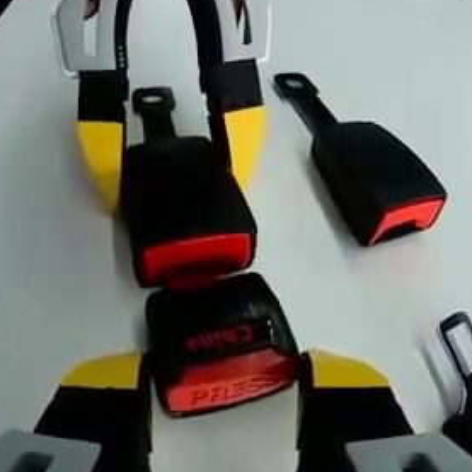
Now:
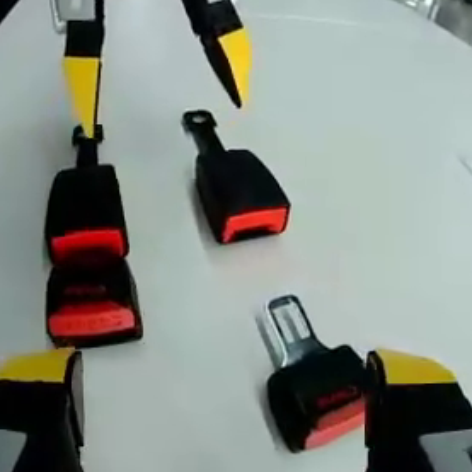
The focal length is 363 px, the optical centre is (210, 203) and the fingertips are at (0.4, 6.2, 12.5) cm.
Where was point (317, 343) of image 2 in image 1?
out of view
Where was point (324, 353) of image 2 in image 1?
out of view
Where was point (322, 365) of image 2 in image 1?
out of view
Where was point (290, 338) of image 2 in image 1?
[468, 367]
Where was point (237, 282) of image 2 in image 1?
[388, 291]
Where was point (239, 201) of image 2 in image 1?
[387, 192]
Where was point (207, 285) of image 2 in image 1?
[357, 303]
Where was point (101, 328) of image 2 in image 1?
[252, 390]
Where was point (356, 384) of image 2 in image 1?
out of view
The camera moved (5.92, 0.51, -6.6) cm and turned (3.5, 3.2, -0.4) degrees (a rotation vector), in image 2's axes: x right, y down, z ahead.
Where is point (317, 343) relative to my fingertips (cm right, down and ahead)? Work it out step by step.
Same point in image 1: out of view, so can't triangulate
Depth ≈ 17.7 cm
Right of the camera ≈ 5.7 cm
Down from the camera ≈ 7.4 cm
From the fingertips = (right, down, depth) - fingertips = (5.7, 7.4, 17.7) - (0.4, 6.2, 12.5) = (5.3, 1.2, 5.2) cm
Between the fingers? no
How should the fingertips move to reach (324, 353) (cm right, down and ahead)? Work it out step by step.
Same point in image 1: out of view, so can't triangulate
Depth ≈ 16.5 cm
Right of the camera ≈ 5.7 cm
Down from the camera ≈ 7.5 cm
From the fingertips = (right, down, depth) - fingertips = (5.7, 7.5, 16.5) - (0.4, 6.2, 12.5) = (5.3, 1.3, 4.0) cm
Between the fingers? no
